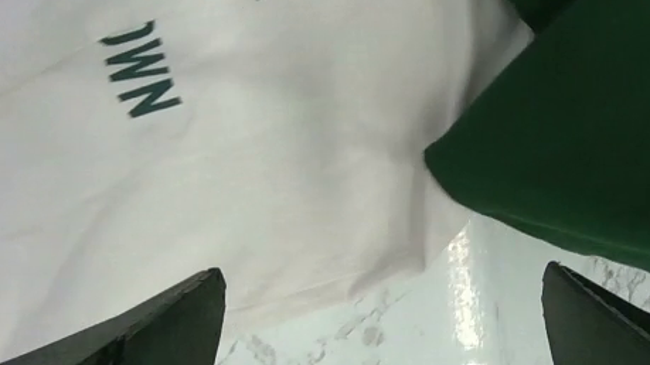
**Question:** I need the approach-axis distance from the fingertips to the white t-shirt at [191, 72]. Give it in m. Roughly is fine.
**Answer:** 0.17 metres

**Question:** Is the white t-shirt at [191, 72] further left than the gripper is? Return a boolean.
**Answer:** true

